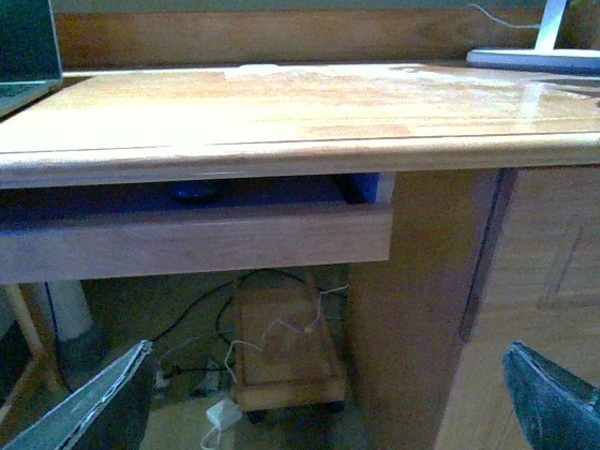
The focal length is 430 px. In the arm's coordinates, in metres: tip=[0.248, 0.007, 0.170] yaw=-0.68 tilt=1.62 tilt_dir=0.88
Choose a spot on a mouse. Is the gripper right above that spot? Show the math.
Mouse: at (193, 193)
Where the gripper would land: (324, 425)
Gap right in the image: about -0.090 m
Gap up in the image: about 0.259 m
Image right, in the arm's axes = (cos(yaw), sin(yaw)) = (cos(-0.68), sin(-0.68)) = (0.778, -0.629)
Image up, in the arm's axes = (-sin(yaw), cos(yaw)) = (0.629, 0.778)
Move = gap right * image right + gap up * image up = -0.090 * (0.778, -0.629) + 0.259 * (0.629, 0.778) = (0.093, 0.258) m
New position = tip + move = (0.248, 0.007) + (0.093, 0.258) = (0.341, 0.265) m
Length of the move = sqrt(0.093^2 + 0.258^2) = 0.274 m
Lined up (within 0.02 m)? 0.274 >= 0.02, so no
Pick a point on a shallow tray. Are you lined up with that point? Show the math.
Shallow tray: at (164, 241)
Where the gripper would land: (324, 425)
Gap right in the image: about -0.114 m
Gap up in the image: about 0.237 m
Image right, in the arm's axes = (cos(yaw), sin(yaw)) = (cos(-0.68), sin(-0.68)) = (0.778, -0.629)
Image up, in the arm's axes = (-sin(yaw), cos(yaw)) = (0.629, 0.778)
Move = gap right * image right + gap up * image up = -0.114 * (0.778, -0.629) + 0.237 * (0.629, 0.778) = (0.060, 0.256) m
New position = tip + move = (0.248, 0.007) + (0.060, 0.256) = (0.308, 0.263) m
Length of the move = sqrt(0.060^2 + 0.256^2) = 0.263 m
Lined up (within 0.02 m)? 0.263 >= 0.02, so no
